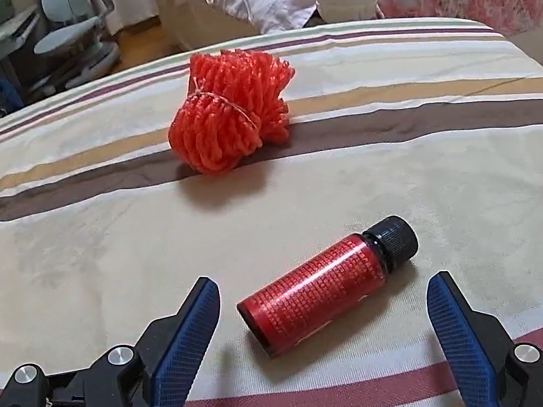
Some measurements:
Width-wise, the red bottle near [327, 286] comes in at 23 millimeters.
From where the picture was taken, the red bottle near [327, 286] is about 119 millimeters away.
